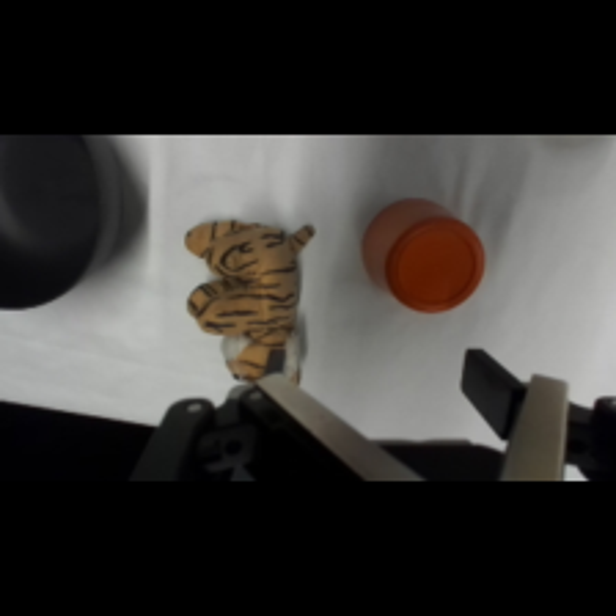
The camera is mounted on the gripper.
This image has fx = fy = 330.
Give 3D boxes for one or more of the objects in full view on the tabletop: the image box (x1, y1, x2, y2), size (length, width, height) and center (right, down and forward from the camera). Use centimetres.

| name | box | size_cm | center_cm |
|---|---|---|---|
| orange plastic cup | [363, 198, 484, 314] | [6.7, 6.0, 8.2] | [7.3, -3.8, 23.3] |
| tiger plush toy | [187, 220, 314, 382] | [11.9, 9.0, 8.2] | [-4.8, -0.3, 25.6] |

